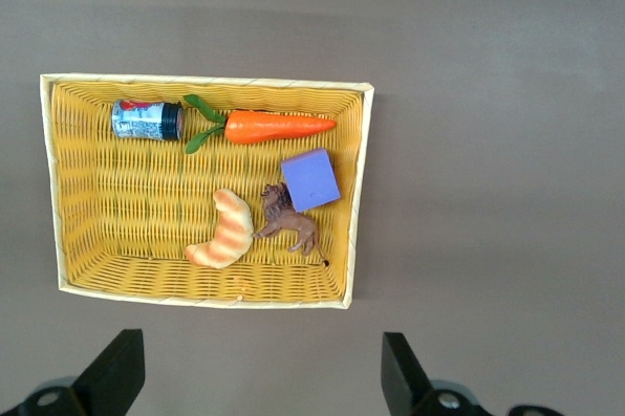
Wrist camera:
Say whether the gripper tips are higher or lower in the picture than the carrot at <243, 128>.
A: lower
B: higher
A
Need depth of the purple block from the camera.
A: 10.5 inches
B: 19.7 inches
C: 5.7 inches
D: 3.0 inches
B
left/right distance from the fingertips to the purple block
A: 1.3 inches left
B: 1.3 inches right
B
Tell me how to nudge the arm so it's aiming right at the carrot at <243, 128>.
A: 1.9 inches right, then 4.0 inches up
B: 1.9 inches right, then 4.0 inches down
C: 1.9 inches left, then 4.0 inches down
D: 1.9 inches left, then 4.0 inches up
D
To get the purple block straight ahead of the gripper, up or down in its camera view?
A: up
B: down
A
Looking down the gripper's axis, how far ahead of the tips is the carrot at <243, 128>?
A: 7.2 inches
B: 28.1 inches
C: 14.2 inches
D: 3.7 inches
C
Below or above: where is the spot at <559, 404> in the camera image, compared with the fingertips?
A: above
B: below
B
